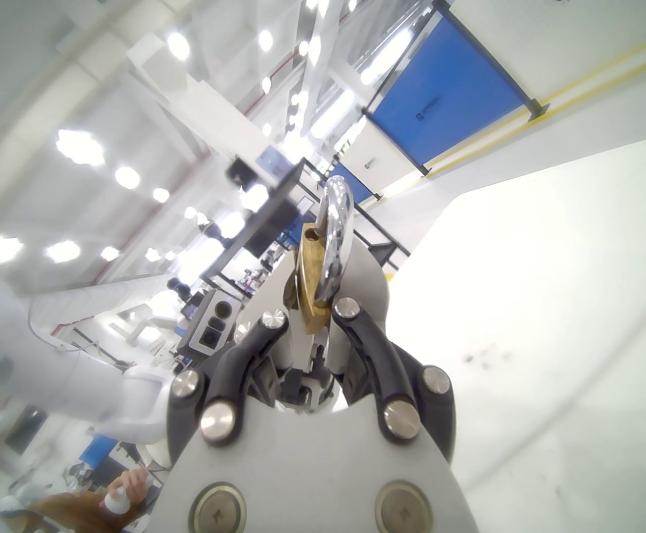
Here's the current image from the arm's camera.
1. Going by depth from the camera, is the spot at pixel [121, 91] the nearer one relative to the spot at pixel [503, 64]? Write 1 for yes and 0 for no.
0
2. Give the depth of the spot at pixel [453, 56] relative to the camera.
I'd estimate 6.0 ft.
3. How much distance lies between the spot at pixel [453, 56] and the spot at pixel [503, 64], point to point?
About 1.3 ft apart.
